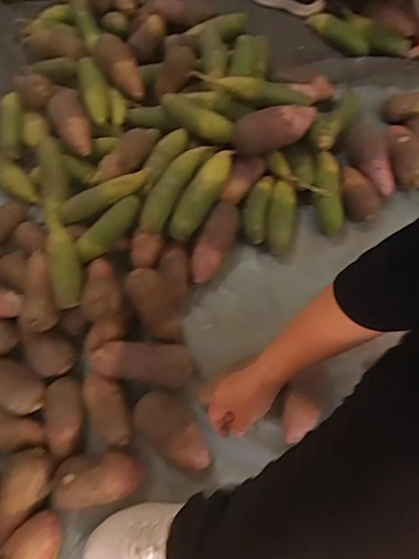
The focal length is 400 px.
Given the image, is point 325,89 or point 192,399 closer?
point 192,399

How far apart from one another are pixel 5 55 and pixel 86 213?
0.684 meters

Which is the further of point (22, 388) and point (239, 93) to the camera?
point (239, 93)

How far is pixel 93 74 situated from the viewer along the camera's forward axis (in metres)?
0.970

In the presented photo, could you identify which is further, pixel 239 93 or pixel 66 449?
pixel 239 93

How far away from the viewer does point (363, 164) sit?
900 mm

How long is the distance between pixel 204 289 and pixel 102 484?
0.392 metres

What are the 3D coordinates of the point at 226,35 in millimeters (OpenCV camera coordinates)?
(46, -632, 1033)

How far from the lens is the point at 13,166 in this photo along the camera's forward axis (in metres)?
0.928

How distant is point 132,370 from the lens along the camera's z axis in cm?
70.1

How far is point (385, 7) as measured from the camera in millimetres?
1026

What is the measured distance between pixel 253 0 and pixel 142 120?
62.9 centimetres

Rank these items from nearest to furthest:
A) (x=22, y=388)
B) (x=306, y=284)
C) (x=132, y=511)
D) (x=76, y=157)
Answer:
1. (x=132, y=511)
2. (x=22, y=388)
3. (x=306, y=284)
4. (x=76, y=157)

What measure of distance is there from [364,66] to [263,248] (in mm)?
585

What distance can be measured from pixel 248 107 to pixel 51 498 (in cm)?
84.0

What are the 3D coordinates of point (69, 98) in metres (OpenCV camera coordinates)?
(-0.319, -0.415, 0.919)

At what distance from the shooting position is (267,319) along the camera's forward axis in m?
0.754

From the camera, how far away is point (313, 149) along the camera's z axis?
847 millimetres

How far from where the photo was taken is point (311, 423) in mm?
654

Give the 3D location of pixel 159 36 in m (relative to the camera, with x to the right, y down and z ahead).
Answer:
(-0.129, -0.633, 1.042)

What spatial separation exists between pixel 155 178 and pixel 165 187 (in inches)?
2.22

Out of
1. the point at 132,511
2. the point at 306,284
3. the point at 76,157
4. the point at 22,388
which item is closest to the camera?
the point at 132,511

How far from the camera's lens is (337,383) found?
724mm
